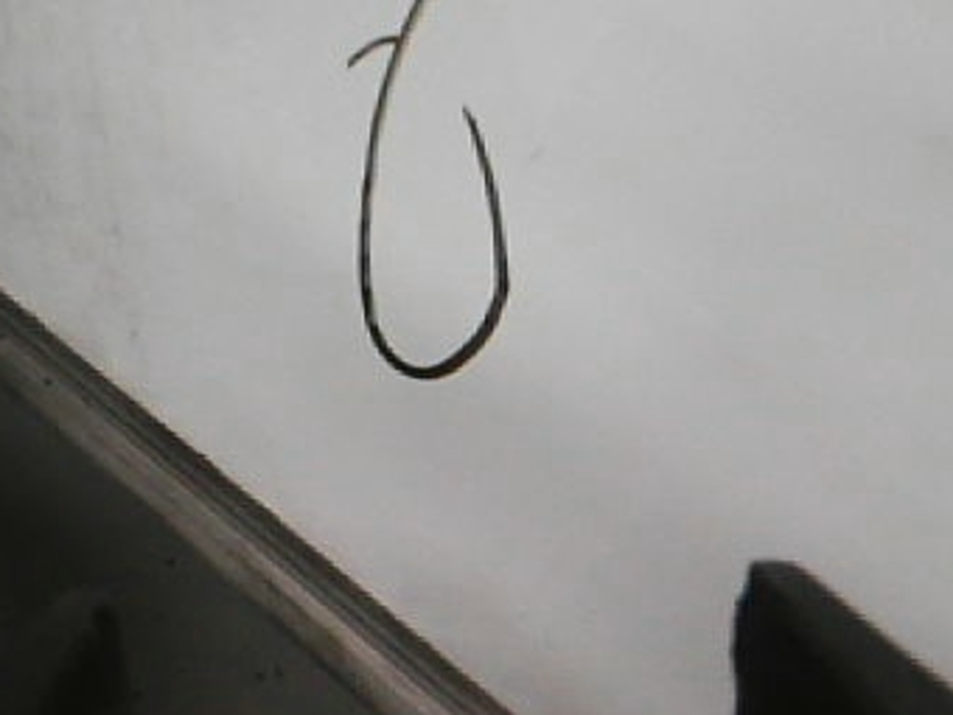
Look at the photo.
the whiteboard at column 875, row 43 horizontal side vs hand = Right
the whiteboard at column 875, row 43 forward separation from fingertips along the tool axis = 9.5 cm
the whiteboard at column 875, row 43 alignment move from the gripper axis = Right by 6.4 cm / up by 3.8 cm
